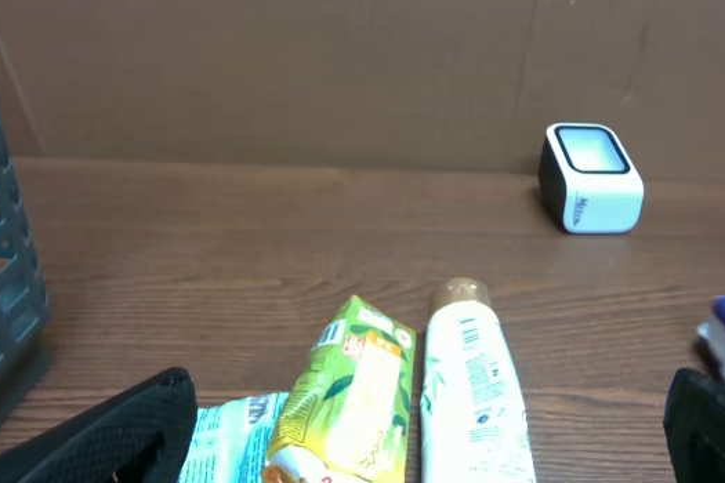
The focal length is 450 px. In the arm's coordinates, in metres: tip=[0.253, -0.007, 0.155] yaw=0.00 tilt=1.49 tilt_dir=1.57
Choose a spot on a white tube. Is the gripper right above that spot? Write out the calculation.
White tube: pixel (474, 428)
Going straight down, the gripper lands: below the image
Error right in the image: about 0.037 m
Error up in the image: about 0.087 m
Image right, in the arm's axes = (cos(yaw), sin(yaw)) = (cos(0.00), sin(0.00)) = (1.000, 0.000)
Image up, in the arm's axes = (-sin(yaw), cos(yaw)) = (0.000, 1.000)
Move = error right * image right + error up * image up = 0.037 * (1.000, 0.000) + 0.087 * (0.000, 1.000) = (0.037, 0.087) m
Goal = tip + move = (0.253, -0.007) + (0.037, 0.087) = (0.290, 0.080) m
Length of the move = sqrt(0.037^2 + 0.087^2) = 0.095 m
Lined up (within 0.02 m)? 0.095 >= 0.02, so no
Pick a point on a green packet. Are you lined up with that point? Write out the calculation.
Green packet: pixel (340, 440)
Going straight down, the gripper lands: below the image
Error right in the image: about -0.031 m
Error up in the image: about 0.074 m
Image right, in the arm's axes = (cos(yaw), sin(yaw)) = (cos(0.00), sin(0.00)) = (1.000, 0.000)
Image up, in the arm's axes = (-sin(yaw), cos(yaw)) = (0.000, 1.000)
Move = error right * image right + error up * image up = -0.031 * (1.000, 0.000) + 0.074 * (0.000, 1.000) = (-0.031, 0.074) m
Goal = tip + move = (0.253, -0.007) + (-0.031, 0.074) = (0.222, 0.067) m
Length of the move = sqrt((-0.031)^2 + 0.074^2) = 0.080 m
Lined up (within 0.02 m)? 0.080 >= 0.02, so no
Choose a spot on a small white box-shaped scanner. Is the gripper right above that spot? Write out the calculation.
Small white box-shaped scanner: pixel (588, 177)
Going straight down, the gripper lands: below the image
Error right in the image: about 0.184 m
Error up in the image: about 0.381 m
Image right, in the arm's axes = (cos(yaw), sin(yaw)) = (cos(0.00), sin(0.00)) = (1.000, 0.000)
Image up, in the arm's axes = (-sin(yaw), cos(yaw)) = (0.000, 1.000)
Move = error right * image right + error up * image up = 0.184 * (1.000, 0.000) + 0.381 * (0.000, 1.000) = (0.184, 0.381) m
Goal = tip + move = (0.253, -0.007) + (0.184, 0.381) = (0.437, 0.374) m
Length of the move = sqrt(0.184^2 + 0.381^2) = 0.423 m
Lined up (within 0.02 m)? 0.423 >= 0.02, so no
